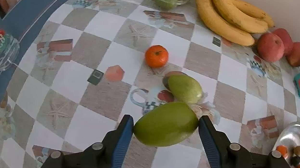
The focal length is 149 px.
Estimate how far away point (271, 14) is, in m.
0.33
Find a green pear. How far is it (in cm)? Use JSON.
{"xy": [184, 89], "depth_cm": 20.7}
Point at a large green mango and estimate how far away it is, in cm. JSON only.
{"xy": [165, 127], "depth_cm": 10.5}
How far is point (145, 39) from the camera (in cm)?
26.5
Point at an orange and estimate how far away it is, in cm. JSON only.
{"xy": [156, 55], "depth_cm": 22.5}
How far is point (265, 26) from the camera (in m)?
0.27
